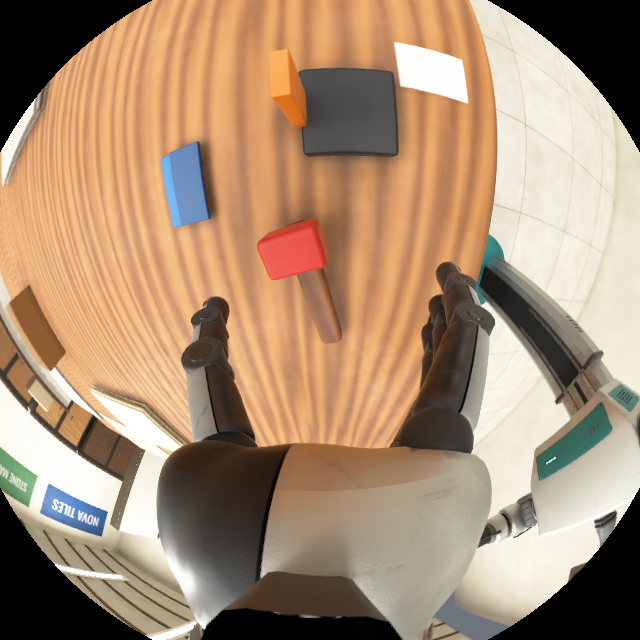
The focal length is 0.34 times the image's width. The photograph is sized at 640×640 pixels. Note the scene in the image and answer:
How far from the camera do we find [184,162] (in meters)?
0.220

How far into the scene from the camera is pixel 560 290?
104.8cm

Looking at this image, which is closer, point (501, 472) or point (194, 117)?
point (194, 117)

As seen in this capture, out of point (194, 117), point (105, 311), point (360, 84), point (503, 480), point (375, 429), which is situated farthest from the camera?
point (503, 480)

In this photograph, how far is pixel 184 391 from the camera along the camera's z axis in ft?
2.013

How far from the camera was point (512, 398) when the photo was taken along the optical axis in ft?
6.579

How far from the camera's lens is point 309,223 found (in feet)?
0.756

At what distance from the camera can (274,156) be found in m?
0.238

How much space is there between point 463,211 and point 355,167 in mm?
182

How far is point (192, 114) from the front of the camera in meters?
0.182

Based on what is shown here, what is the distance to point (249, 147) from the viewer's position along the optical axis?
0.228 meters

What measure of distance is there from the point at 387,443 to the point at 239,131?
1.023 metres

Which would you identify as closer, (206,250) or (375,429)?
(206,250)

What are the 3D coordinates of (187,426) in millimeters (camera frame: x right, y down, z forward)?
(-638, 513, 826)

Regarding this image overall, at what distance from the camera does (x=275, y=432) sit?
72.6cm

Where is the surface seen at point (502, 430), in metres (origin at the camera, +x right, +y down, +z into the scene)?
(2.975, 1.801, 2.332)

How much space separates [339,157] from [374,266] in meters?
0.177

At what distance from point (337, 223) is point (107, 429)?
6012 mm

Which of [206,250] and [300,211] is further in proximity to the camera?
[206,250]

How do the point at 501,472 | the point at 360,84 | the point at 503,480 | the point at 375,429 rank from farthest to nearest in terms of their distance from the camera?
the point at 501,472 > the point at 503,480 > the point at 375,429 > the point at 360,84

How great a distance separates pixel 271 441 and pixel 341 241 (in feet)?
2.686

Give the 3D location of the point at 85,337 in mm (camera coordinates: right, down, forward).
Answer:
(-970, 72, 519)

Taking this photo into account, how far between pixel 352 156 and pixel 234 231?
0.689 feet
